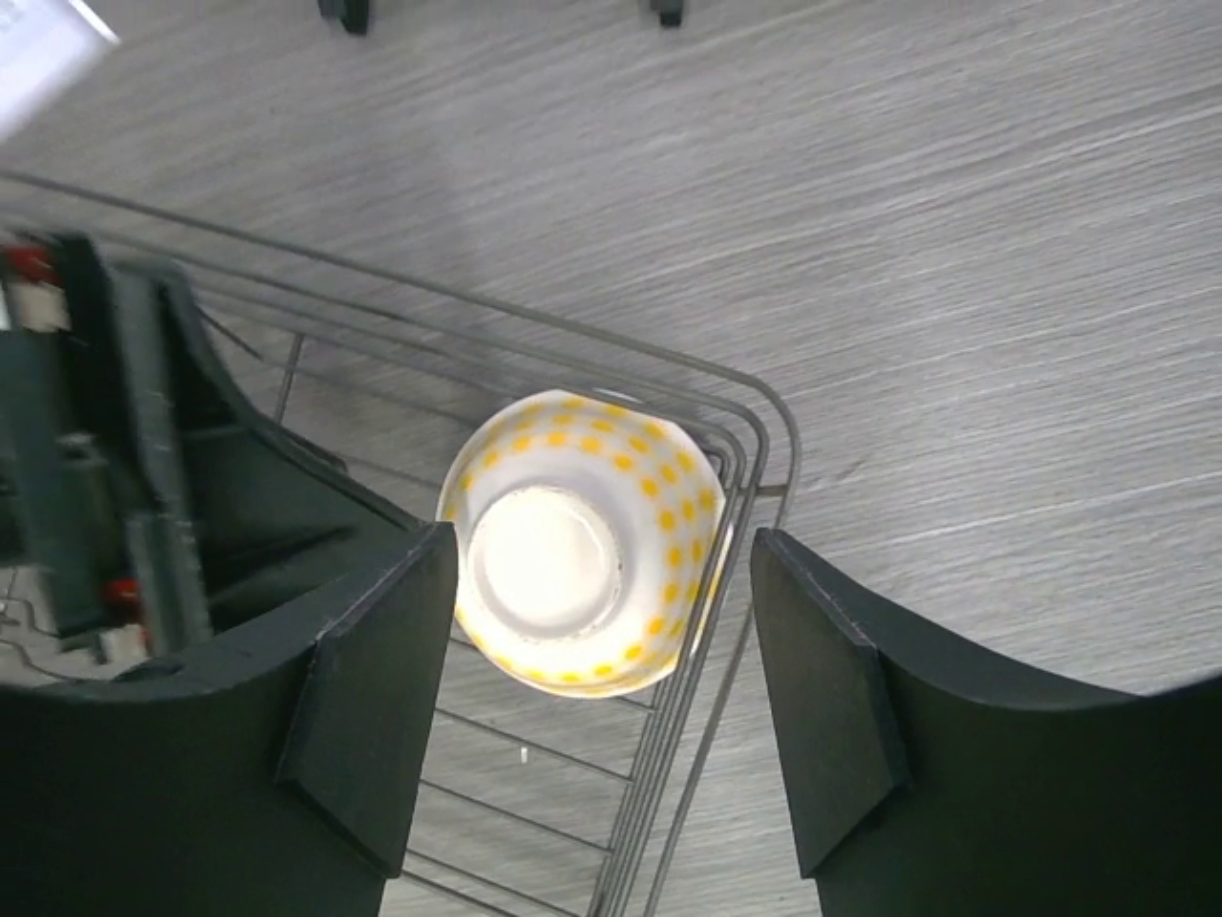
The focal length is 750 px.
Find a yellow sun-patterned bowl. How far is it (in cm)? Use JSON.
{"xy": [583, 505], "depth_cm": 24.2}
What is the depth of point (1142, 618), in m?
0.288
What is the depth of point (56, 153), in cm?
36.7
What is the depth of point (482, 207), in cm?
33.2
